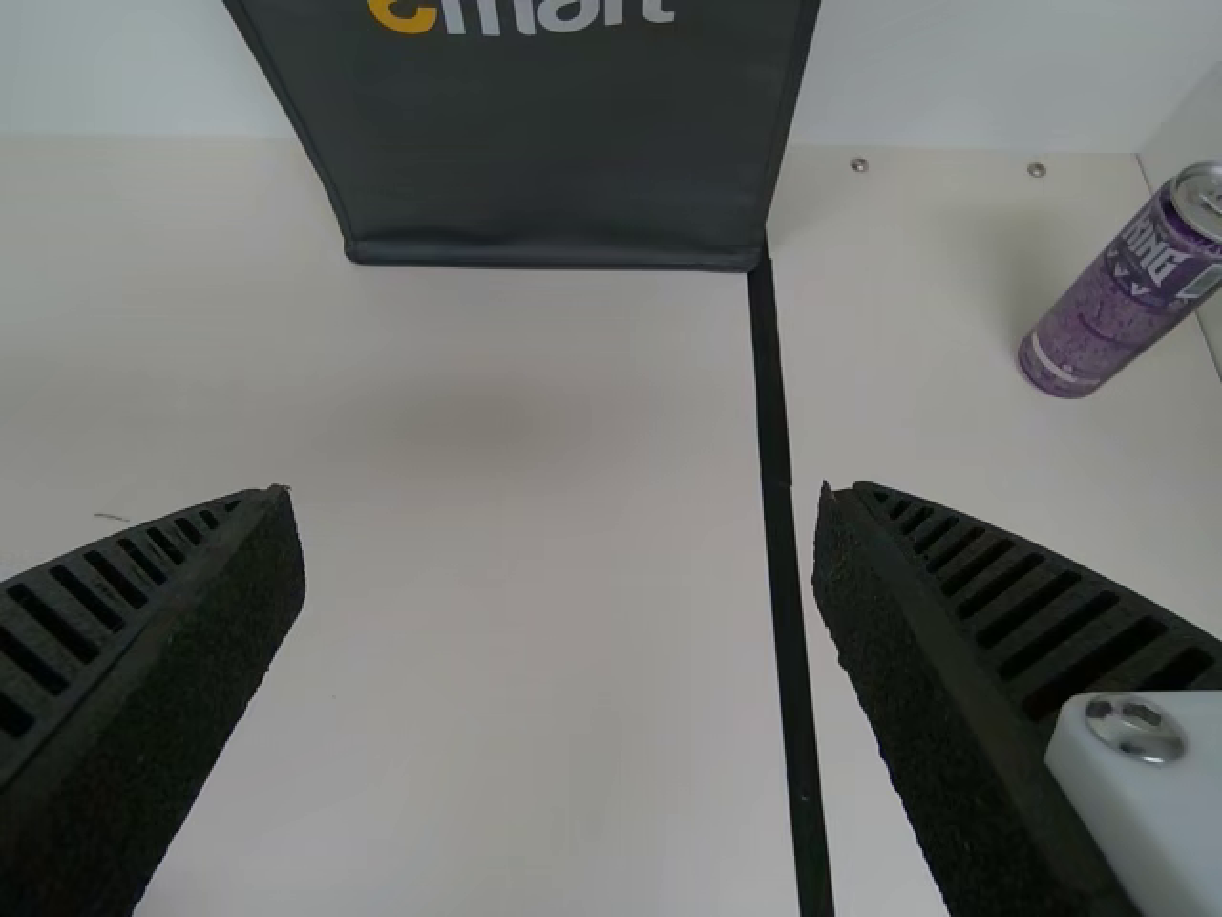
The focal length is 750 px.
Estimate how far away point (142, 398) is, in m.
0.492
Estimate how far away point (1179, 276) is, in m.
0.384
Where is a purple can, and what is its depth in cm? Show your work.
Pixel: (1129, 287)
Edge pixels: (1101, 250), (1181, 321)
Apparent size = sqrt((1181 - 1101)^2 + (321 - 250)^2) = 107 px
Real size: about 5.8 cm
Depth = focal length * real size / apparent size = 750 * 5.8 / 107 = 40.7 cm
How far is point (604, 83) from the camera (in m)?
0.411
